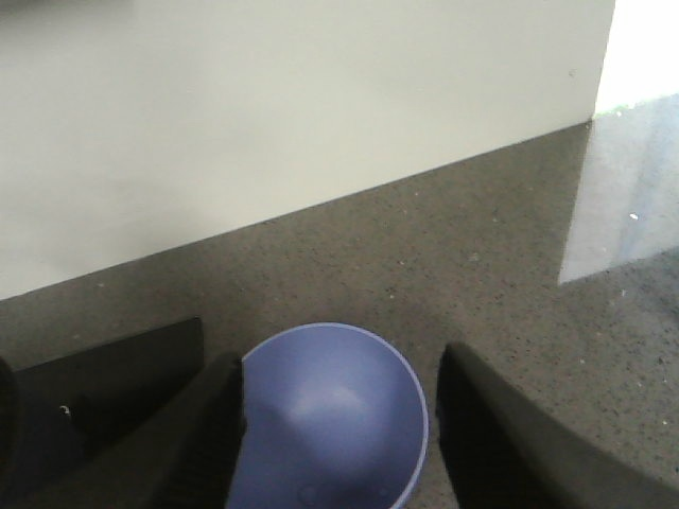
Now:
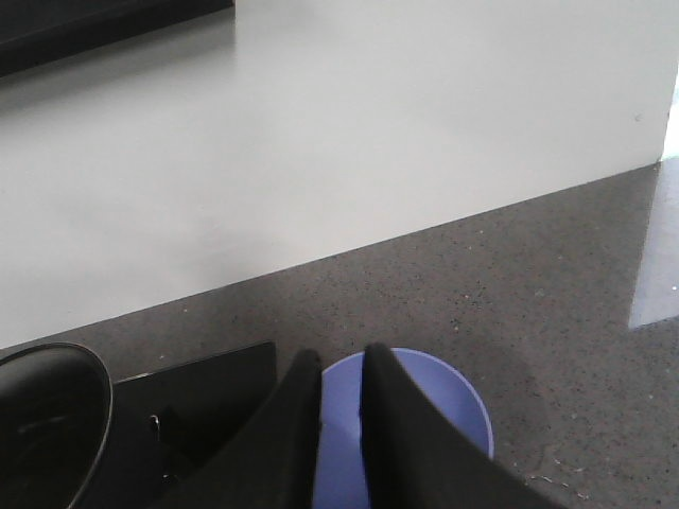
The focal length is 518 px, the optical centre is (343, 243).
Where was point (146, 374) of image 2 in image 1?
[60, 357]
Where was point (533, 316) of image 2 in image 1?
[467, 282]
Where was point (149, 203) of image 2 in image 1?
[46, 168]
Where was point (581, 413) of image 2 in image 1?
[514, 379]
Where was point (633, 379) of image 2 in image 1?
[564, 343]
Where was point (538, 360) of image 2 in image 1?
[472, 326]
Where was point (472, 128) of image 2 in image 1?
[407, 85]
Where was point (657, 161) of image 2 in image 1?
[589, 119]
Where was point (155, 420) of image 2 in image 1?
[65, 411]
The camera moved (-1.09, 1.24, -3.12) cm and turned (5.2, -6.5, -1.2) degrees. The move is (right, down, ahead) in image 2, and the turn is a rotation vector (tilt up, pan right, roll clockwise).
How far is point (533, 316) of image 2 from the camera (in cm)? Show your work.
Match in image 1: (467, 282)
Lens distortion: small
With the camera's turn undone = (467, 282) rotated by (-5.2, 6.5, 1.2) degrees = (532, 335)
Shift in y = 335 - 316 = 19 px
Pixels from centre = 335 - 243 = 92 px
Depth = (focal length × move down - pixels from centre × move ahead) / shift = (518 × 1.24 - 92 × (-3.12)) / 19 = (642.32 - (-287.04)) / 19 = 929.36 / 19 = 48.9 cm
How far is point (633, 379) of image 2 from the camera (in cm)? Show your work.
Match in image 1: (564, 343)
Lens distortion: small
With the camera's turn undone = (564, 343) rotated by (-5.2, 6.5, 1.2) degrees = (641, 406)
Shift in y = 406 - 379 = 27 px
Pixels from centre = 406 - 243 = 163 px
Depth = (focal length × move down - pixels from centre × move ahead) / shift = (518 × 1.24 - 163 × (-3.12)) / 27 = (642.32 - (-508.56)) / 27 = 1150.88 / 27 = 42.6 cm
